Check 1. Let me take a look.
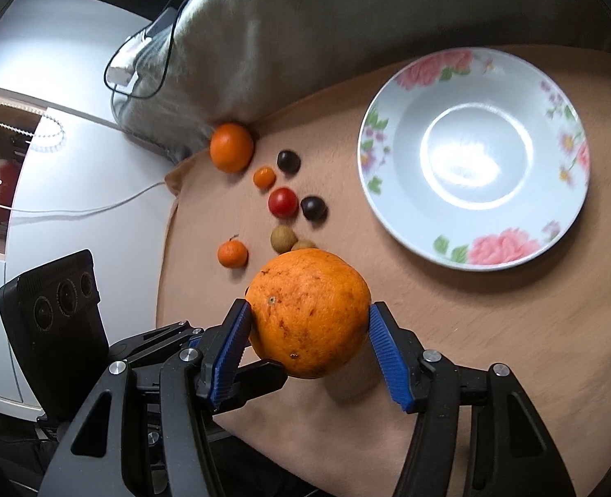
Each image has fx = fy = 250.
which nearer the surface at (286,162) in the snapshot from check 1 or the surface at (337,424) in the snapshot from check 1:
The surface at (337,424) in the snapshot from check 1.
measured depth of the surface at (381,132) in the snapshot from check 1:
0.184 m.
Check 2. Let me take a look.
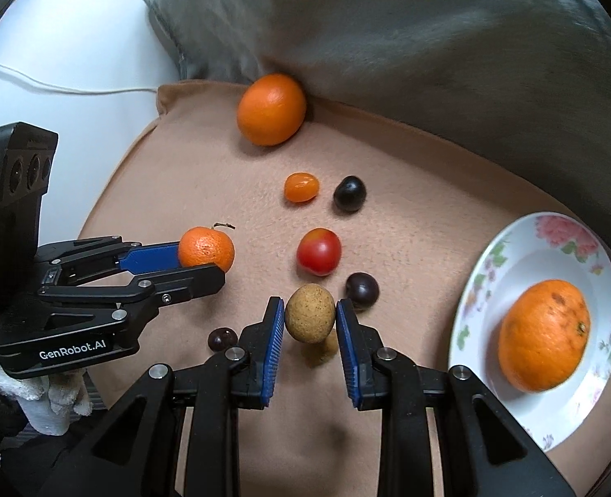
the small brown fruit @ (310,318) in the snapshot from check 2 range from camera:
0.115 m.
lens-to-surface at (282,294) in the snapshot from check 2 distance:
0.190 m.
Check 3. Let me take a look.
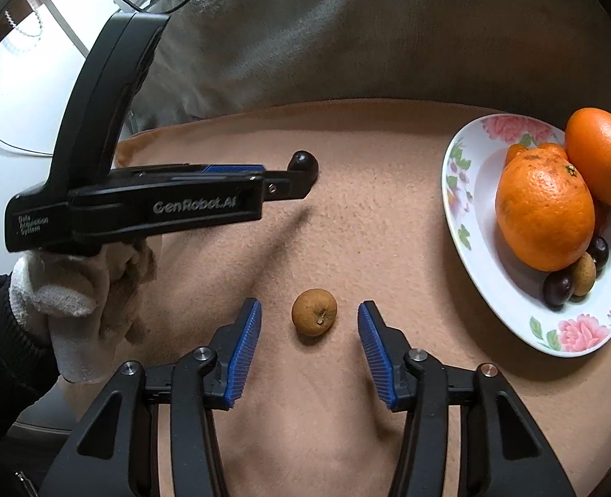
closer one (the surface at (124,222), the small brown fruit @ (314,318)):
The surface at (124,222).
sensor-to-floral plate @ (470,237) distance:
0.116 m.
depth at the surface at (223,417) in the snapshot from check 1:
0.283 m.
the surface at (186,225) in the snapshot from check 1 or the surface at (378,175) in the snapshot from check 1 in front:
The surface at (378,175) in the snapshot from check 1.
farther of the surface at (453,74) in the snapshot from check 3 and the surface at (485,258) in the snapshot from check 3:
The surface at (453,74) in the snapshot from check 3.
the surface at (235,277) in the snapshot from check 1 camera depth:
0.314 m.
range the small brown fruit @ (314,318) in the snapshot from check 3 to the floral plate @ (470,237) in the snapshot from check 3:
0.096 m.
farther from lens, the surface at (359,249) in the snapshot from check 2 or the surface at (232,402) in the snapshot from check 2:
The surface at (359,249) in the snapshot from check 2.
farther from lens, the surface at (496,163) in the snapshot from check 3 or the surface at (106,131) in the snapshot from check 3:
The surface at (496,163) in the snapshot from check 3.
